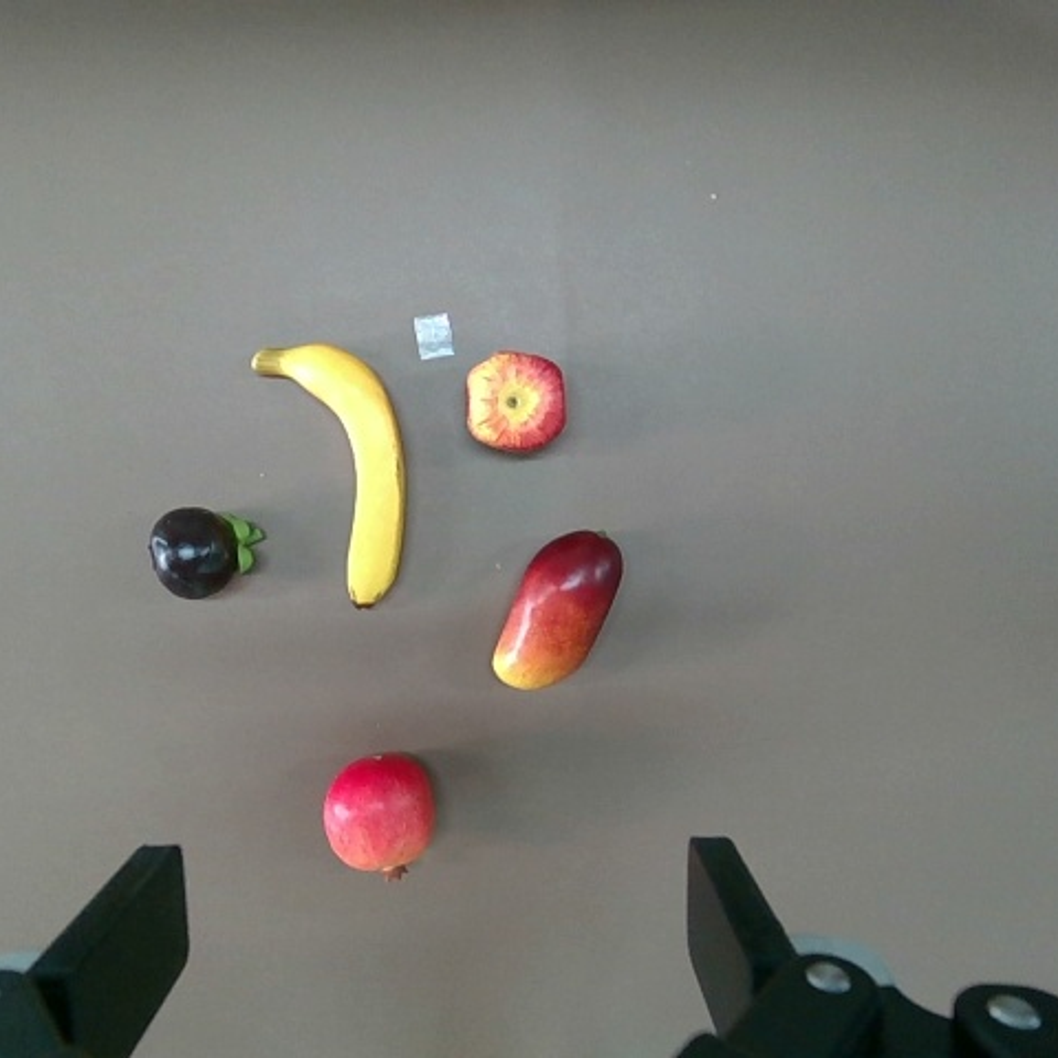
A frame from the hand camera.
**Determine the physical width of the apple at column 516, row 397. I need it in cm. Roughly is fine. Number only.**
6

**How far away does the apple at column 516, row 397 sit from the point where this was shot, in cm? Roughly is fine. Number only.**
55

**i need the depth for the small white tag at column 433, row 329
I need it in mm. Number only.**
597

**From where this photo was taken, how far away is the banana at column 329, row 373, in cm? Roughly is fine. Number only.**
57

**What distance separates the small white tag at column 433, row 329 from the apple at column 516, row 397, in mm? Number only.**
94

